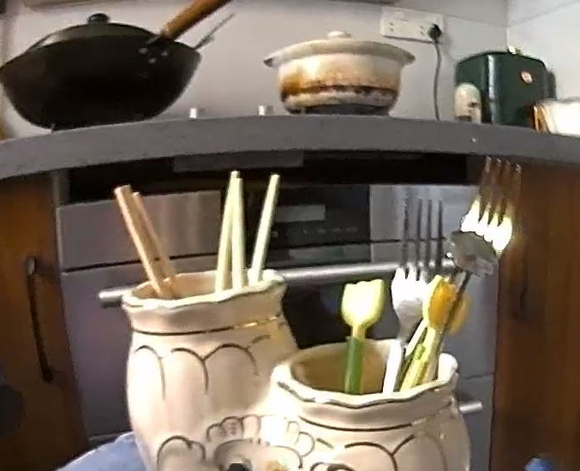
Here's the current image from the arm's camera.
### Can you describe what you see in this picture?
A cream ceramic double holder with chopsticks in one part and forks and other utensils in the other stands in front of a kitchen counter with an oven below it and a black wok and a lidded pot on top.

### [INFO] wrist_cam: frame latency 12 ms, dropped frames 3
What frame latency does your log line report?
The log line reports a frame latency of 12 ms.

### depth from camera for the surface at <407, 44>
49.9 inches

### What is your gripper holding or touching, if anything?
No gripper contact is visible.

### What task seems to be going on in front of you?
It may involve sorting or picking utensils from a holder, but no action is clearly under way.

